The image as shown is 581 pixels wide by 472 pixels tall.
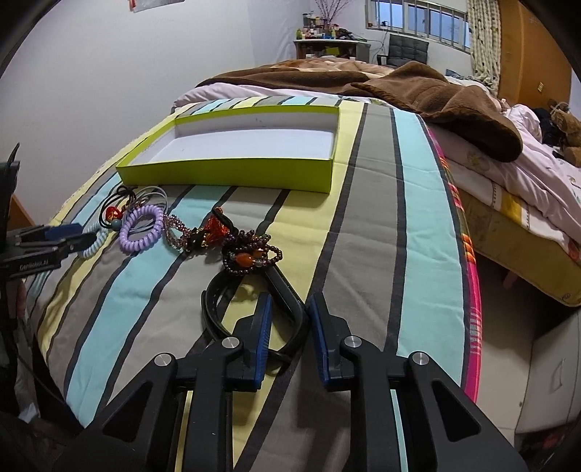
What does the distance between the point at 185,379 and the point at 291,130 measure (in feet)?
0.976

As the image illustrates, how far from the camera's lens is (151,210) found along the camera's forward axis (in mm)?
187

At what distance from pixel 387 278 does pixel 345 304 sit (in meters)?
0.033

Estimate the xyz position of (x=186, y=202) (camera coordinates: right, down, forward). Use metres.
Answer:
(-0.101, -0.041, 0.201)

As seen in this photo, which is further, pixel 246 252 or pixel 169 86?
pixel 169 86

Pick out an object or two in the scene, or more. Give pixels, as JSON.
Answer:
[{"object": "black band", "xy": [287, 291]}]

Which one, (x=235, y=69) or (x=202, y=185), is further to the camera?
(x=235, y=69)

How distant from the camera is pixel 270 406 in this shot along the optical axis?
0.092 m

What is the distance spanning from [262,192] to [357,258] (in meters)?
0.106

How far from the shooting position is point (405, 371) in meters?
0.062

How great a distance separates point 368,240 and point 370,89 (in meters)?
0.586

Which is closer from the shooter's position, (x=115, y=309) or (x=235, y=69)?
(x=115, y=309)

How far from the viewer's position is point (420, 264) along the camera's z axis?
0.135 meters

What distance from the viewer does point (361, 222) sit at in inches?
6.56

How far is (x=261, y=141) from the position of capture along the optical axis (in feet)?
0.862

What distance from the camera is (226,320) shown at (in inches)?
4.99

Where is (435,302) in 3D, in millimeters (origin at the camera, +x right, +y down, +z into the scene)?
(93, 37, 116)

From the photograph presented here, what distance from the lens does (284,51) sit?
1.694m
